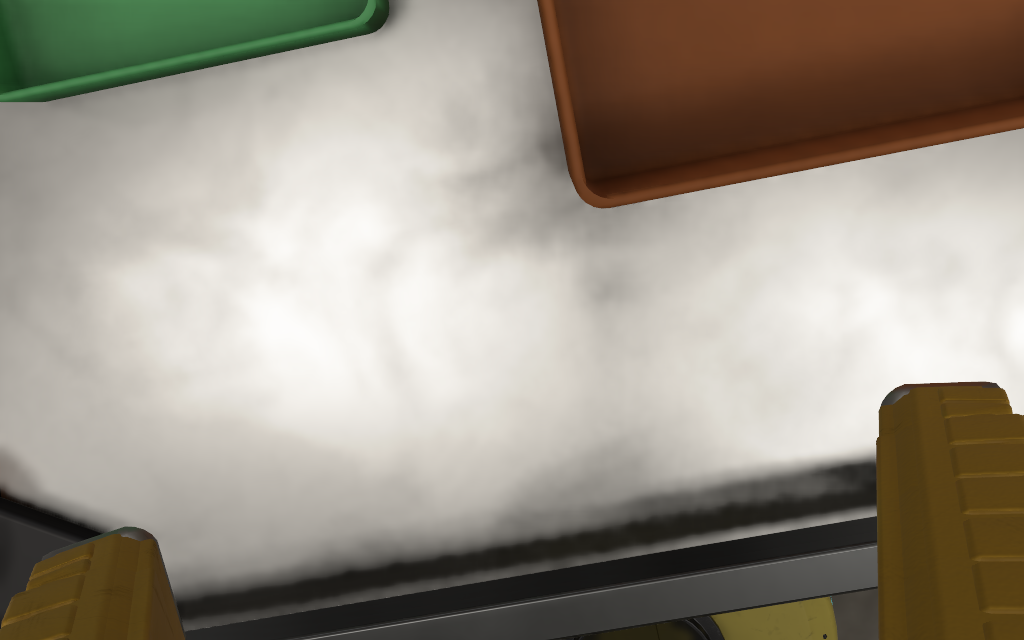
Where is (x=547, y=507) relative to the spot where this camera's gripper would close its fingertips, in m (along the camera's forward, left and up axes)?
(0.243, -0.013, -0.044)

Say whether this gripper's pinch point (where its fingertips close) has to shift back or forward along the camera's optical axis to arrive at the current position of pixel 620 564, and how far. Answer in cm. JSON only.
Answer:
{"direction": "forward", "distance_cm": 21.4}

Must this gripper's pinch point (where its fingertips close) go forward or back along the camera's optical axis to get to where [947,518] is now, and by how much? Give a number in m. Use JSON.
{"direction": "back", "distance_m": 0.054}

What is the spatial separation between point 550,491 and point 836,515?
0.401 ft

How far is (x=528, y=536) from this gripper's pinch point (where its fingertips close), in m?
0.25

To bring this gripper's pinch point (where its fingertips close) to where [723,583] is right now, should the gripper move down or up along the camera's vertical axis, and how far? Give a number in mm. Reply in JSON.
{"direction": "down", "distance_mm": 64}

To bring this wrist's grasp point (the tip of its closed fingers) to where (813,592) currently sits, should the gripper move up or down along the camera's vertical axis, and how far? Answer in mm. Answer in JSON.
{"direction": "down", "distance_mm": 67}

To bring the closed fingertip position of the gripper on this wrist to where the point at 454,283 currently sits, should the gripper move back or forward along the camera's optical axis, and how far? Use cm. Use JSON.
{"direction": "forward", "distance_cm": 22.3}

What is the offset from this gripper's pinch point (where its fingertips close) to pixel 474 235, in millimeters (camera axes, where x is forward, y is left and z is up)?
(218, 17, 71)

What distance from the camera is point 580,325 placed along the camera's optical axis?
1.278ft

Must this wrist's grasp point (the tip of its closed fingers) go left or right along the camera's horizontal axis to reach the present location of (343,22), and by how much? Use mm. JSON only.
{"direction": "left", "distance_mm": 61}

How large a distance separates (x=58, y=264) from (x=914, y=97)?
34.6 centimetres

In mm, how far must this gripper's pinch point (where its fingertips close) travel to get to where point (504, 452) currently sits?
239

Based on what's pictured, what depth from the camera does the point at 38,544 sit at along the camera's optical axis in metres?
0.41

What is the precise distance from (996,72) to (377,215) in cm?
24.4

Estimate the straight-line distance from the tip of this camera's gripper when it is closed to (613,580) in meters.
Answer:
0.22

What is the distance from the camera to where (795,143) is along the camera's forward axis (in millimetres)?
359

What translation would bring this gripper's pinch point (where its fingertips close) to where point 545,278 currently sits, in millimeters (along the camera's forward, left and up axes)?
(221, -12, 53)

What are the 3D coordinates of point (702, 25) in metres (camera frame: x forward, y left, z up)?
(0.358, -0.072, 0.111)

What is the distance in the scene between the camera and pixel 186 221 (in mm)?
385
